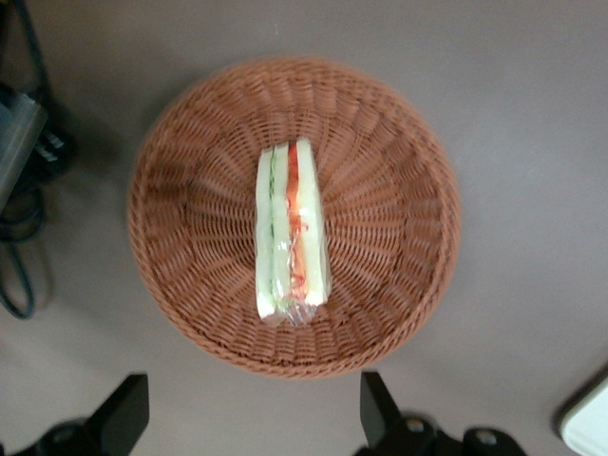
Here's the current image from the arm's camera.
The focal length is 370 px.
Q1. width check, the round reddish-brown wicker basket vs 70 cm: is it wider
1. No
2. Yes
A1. 1

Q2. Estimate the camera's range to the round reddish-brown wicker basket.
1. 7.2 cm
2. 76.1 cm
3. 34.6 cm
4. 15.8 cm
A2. 3

